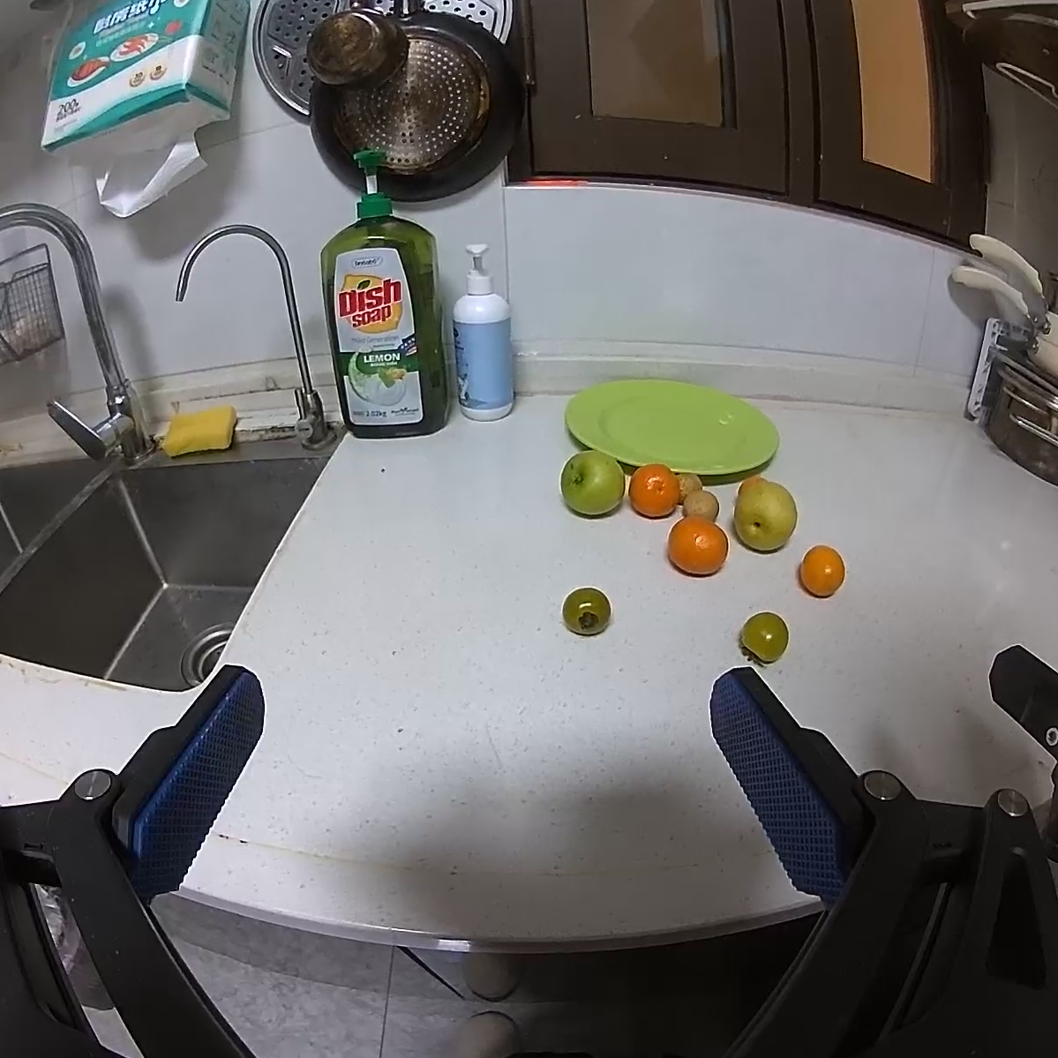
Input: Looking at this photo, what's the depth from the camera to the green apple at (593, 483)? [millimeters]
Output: Looks like 397 millimeters.
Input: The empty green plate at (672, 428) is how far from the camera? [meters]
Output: It's roughly 0.535 meters from the lens.
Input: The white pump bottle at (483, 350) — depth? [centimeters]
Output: The camera is 53.3 centimeters from the white pump bottle at (483, 350).
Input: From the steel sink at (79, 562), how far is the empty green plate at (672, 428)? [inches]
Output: That's roughly 27.7 inches.
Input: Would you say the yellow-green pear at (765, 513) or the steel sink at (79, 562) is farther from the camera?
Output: The steel sink is more distant.
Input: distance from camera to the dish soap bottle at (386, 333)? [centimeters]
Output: About 49.0 centimeters from the camera.
